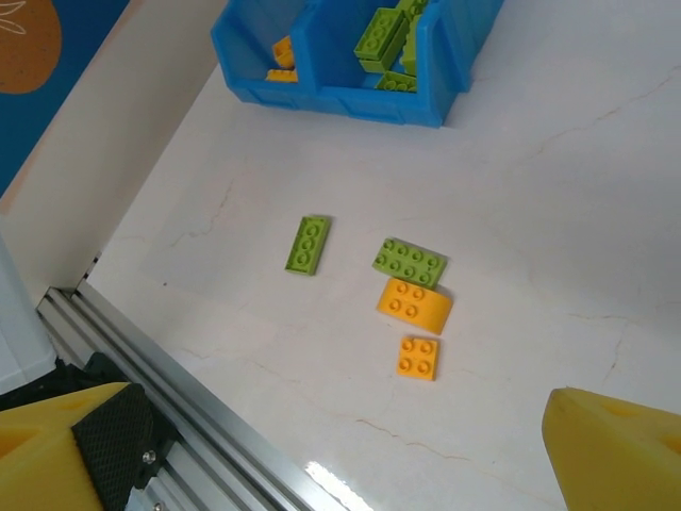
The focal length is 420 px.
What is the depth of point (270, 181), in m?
0.525
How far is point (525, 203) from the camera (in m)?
0.361
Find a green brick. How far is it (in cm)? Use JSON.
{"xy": [311, 238], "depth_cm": 44.8}
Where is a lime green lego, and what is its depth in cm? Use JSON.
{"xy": [377, 37], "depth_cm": 47.7}
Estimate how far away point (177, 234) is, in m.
0.577
